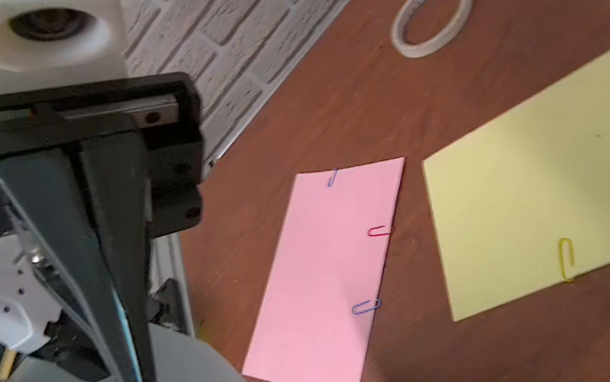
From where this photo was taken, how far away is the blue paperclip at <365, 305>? Looks like 16.5 inches.
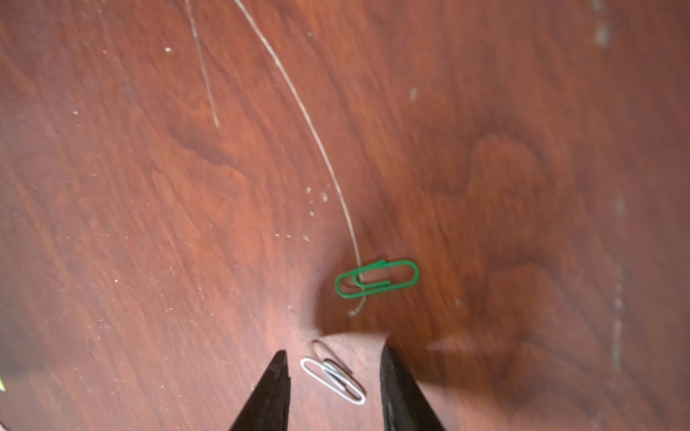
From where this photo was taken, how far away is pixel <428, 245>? Looks like 3.2 inches.
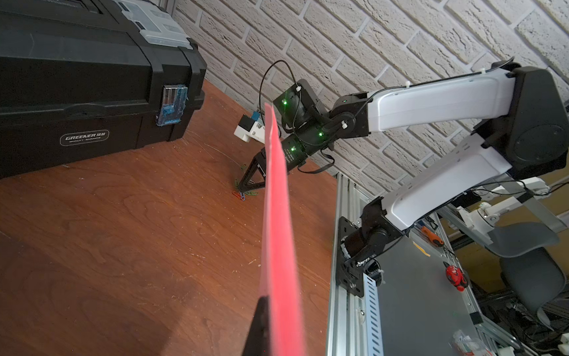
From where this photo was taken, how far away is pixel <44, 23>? Looks like 8.9 inches.
